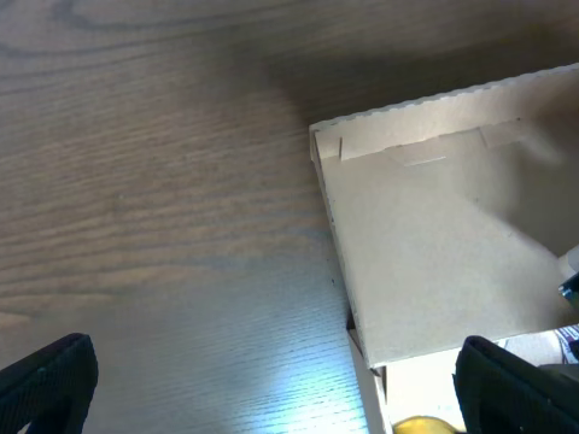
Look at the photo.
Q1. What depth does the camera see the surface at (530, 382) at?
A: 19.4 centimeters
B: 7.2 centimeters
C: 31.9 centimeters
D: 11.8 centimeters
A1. B: 7.2 centimeters

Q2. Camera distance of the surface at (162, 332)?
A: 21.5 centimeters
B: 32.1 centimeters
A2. B: 32.1 centimeters

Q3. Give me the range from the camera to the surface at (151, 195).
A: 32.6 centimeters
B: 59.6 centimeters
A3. A: 32.6 centimeters

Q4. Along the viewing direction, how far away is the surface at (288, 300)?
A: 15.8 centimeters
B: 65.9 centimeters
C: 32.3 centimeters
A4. C: 32.3 centimeters

